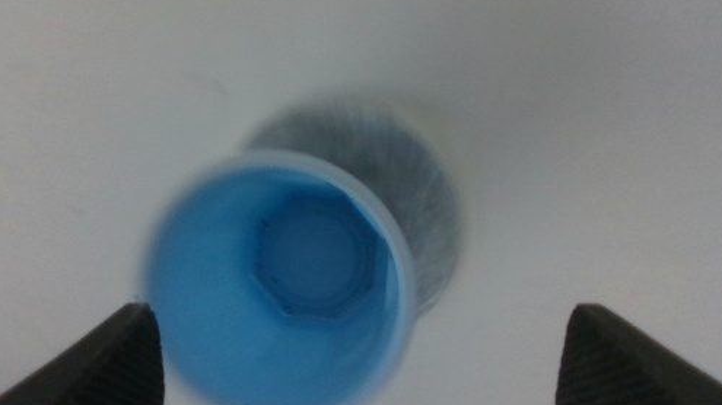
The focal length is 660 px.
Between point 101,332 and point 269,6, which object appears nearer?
point 101,332

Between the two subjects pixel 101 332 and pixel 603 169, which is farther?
pixel 603 169

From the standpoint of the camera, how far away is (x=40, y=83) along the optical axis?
247 millimetres

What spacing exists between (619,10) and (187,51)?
15.3 centimetres

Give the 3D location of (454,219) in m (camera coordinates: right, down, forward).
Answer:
(0.033, 0.006, 0.239)

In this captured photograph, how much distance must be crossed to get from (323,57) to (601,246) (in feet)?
0.391

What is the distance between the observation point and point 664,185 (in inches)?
9.26

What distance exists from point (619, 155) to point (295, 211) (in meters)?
0.115

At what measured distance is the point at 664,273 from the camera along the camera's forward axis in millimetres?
238

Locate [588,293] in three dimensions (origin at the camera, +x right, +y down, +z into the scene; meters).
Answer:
(0.080, 0.032, 0.240)

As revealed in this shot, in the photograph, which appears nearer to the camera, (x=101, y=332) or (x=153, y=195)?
(x=101, y=332)

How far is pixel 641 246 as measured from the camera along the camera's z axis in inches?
9.35

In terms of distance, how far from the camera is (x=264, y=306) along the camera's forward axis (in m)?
0.237

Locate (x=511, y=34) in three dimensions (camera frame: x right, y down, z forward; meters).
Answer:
(0.052, -0.059, 0.233)

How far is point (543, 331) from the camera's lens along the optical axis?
24.2cm

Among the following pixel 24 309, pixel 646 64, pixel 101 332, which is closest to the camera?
pixel 101 332

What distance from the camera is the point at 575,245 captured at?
0.239 metres

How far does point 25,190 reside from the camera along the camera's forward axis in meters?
0.250

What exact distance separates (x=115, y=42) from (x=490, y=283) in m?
0.166

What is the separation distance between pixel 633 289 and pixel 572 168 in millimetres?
47

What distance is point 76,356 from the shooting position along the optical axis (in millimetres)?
94

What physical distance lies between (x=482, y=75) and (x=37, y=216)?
177 millimetres

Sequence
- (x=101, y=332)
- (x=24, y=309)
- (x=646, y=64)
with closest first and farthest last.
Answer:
(x=101, y=332) < (x=646, y=64) < (x=24, y=309)
